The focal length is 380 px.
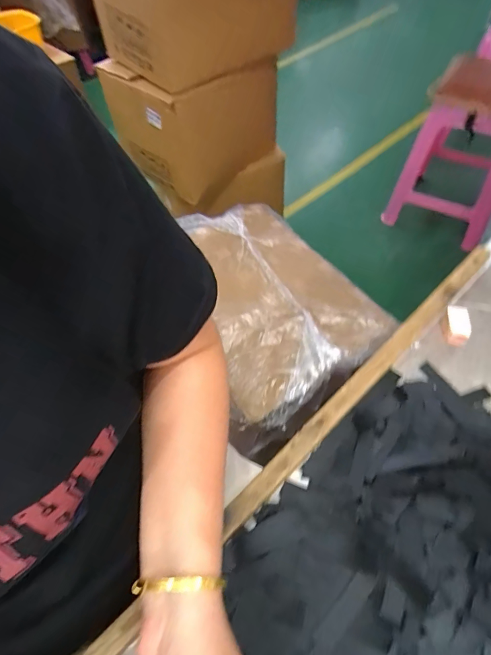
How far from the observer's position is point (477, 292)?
1.595ft

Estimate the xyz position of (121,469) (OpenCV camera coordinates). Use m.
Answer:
(-0.109, 0.124, 0.336)

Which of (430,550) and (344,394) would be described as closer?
(430,550)

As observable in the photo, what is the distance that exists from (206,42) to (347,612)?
108.6cm

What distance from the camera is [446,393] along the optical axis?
41.0 cm

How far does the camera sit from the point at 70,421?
226 mm

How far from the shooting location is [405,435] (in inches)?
14.38

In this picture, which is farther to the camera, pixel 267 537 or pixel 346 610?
pixel 267 537

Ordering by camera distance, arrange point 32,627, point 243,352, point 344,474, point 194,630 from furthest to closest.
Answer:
point 243,352
point 344,474
point 32,627
point 194,630

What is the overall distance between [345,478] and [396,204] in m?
1.404

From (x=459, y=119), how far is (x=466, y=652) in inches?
55.11

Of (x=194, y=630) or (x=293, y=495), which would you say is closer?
(x=194, y=630)

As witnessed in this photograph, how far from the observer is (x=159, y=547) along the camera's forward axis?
0.257 meters

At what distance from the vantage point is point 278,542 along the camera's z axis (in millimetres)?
333

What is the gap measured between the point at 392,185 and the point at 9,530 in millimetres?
1655

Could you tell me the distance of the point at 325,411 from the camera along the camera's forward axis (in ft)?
1.247

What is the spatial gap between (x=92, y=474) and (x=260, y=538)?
0.171m

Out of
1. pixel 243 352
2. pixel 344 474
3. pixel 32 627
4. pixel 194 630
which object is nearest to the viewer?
pixel 194 630

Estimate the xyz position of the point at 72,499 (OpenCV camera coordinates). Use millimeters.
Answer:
(-105, 105, 232)

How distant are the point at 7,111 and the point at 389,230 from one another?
1.571 meters

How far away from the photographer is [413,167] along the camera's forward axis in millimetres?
1431

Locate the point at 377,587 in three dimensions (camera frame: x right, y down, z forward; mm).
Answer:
(102, 201, 296)

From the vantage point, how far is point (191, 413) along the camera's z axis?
31.1 centimetres
